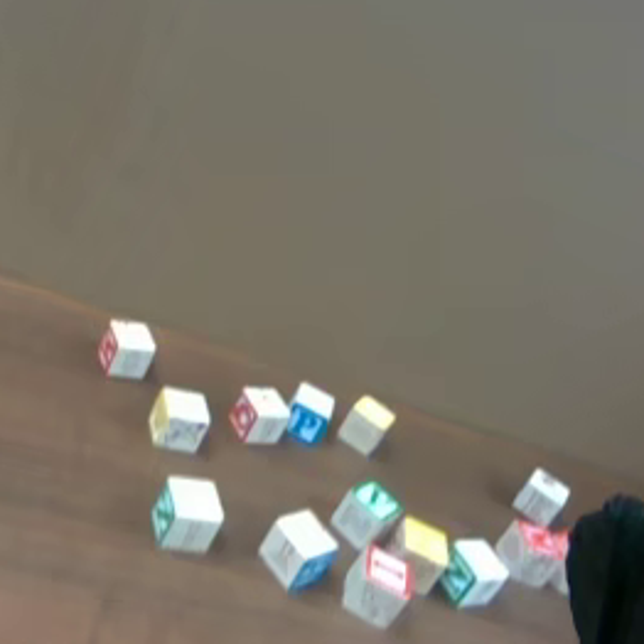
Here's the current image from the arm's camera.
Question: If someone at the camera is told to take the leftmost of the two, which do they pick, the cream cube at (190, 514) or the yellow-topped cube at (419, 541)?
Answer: the cream cube

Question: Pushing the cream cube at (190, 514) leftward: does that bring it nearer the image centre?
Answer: no

